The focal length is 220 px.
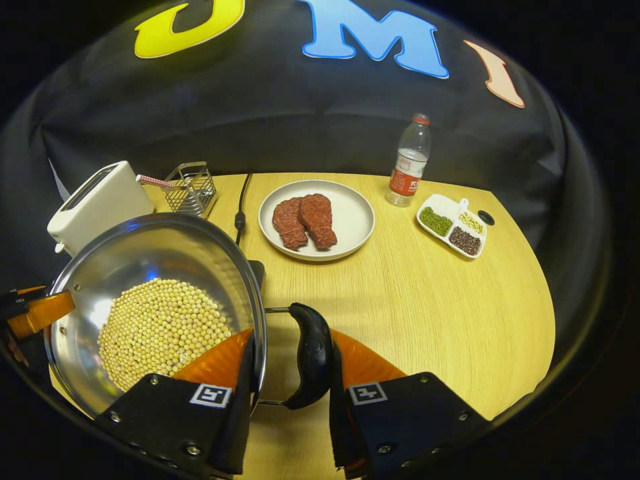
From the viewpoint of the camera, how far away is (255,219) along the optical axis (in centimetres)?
39.4

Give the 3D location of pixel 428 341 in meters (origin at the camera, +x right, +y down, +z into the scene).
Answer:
(0.164, 0.161, 0.247)

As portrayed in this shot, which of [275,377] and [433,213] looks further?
[433,213]

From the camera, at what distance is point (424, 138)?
0.327 meters

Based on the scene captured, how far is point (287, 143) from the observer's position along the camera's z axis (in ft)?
1.470

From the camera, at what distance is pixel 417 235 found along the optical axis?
0.388m

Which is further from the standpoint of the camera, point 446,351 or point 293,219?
point 293,219

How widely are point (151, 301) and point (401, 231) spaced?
1.376 ft

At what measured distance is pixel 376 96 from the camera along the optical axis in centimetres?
35.6

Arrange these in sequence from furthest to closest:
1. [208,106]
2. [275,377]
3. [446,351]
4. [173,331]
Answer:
1. [208,106]
2. [446,351]
3. [275,377]
4. [173,331]

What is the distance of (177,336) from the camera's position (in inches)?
5.80

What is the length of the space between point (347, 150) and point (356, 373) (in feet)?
1.659

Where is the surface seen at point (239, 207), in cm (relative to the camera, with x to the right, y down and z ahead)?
(-15.2, -7.1, 38.0)

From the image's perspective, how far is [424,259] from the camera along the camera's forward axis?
1.150ft

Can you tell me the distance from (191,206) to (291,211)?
200 millimetres

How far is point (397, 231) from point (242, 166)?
0.405 metres

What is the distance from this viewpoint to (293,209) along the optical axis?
15.03 inches

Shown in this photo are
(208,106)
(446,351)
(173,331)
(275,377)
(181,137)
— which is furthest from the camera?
(181,137)

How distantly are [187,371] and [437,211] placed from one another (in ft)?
1.647

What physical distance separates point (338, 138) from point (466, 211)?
360 millimetres

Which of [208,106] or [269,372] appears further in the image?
[208,106]

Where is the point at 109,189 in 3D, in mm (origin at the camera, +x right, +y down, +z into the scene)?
(-342, -103, 211)

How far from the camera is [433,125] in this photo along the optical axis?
1.303ft
